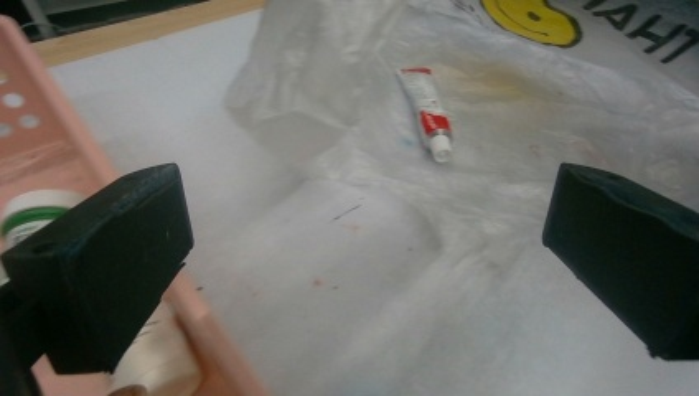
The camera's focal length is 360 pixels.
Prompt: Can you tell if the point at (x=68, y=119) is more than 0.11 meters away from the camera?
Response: Yes

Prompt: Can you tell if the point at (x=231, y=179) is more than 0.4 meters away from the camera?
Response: No

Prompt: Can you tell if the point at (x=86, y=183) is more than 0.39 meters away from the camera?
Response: No

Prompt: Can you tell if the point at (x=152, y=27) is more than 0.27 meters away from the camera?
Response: Yes

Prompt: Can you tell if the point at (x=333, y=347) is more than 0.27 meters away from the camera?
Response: No

